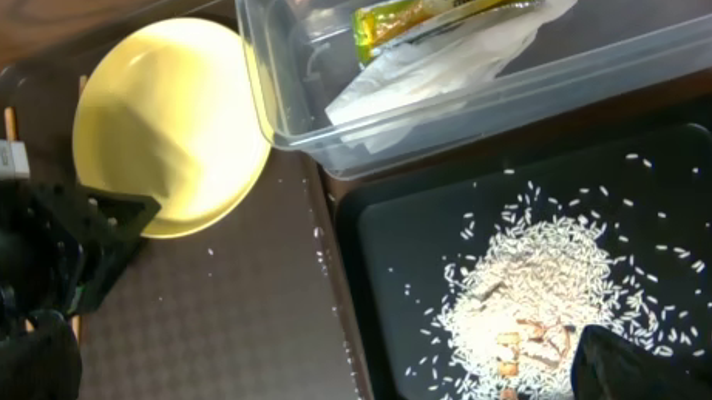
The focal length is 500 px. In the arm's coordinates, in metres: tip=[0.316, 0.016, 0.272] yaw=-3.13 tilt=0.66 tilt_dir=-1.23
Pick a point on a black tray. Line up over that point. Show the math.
Black tray: at (711, 133)
Going straight down, the gripper lands at: (417, 304)
Gap right in the picture ~ 0.196 m
Gap up in the picture ~ 0.113 m
Picture right, in the arm's axes = (cos(yaw), sin(yaw)) = (cos(-3.13), sin(-3.13)) = (-1.000, -0.012)
Picture up, in the arm's axes = (-sin(yaw), cos(yaw)) = (0.012, -1.000)
Move = gap right * picture right + gap up * picture up = 0.196 * (-1.000, -0.012) + 0.113 * (0.012, -1.000) = (-0.195, -0.115) m
Goal = tip + move = (0.316, 0.016) + (-0.195, -0.115) = (0.121, -0.099) m
Length of the move = sqrt((-0.195)**2 + (-0.115)**2) = 0.226 m
Lined up before moving (within 0.02 m)? 0.226 >= 0.02, so no
